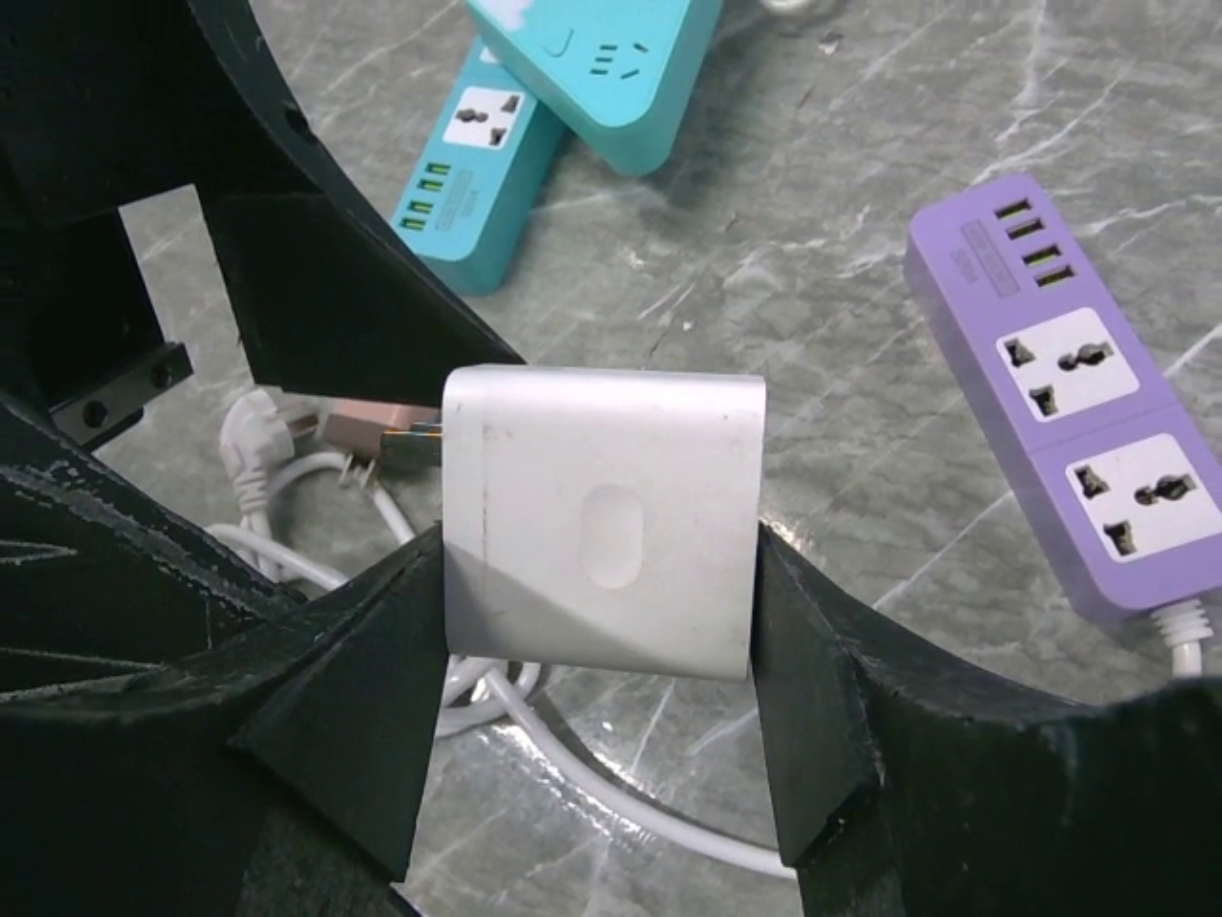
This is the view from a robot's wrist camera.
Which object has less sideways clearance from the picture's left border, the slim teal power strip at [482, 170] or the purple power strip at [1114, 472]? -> The slim teal power strip.
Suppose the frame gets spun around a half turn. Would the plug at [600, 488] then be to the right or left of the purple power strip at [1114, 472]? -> Right.
